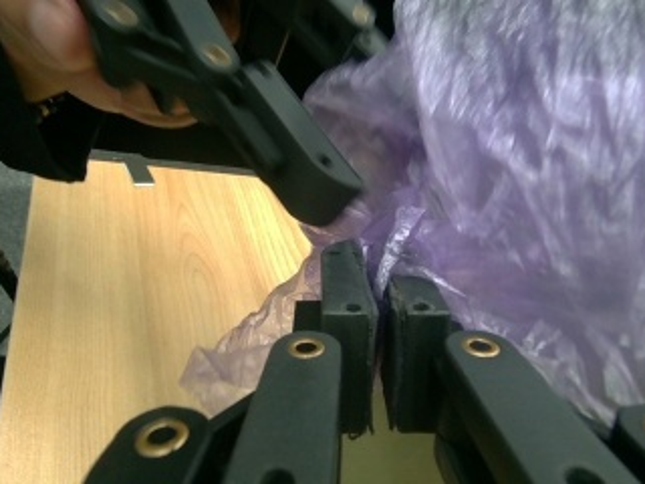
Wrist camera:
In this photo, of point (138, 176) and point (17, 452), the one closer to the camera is point (17, 452).
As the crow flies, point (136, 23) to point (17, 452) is 0.24 m.
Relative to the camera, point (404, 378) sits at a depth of 0.08 m.
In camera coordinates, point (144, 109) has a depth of 0.19 m.
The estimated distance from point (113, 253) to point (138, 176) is 0.12 m.
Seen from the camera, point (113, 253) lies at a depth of 0.37 m.
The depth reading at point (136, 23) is 0.12 m.
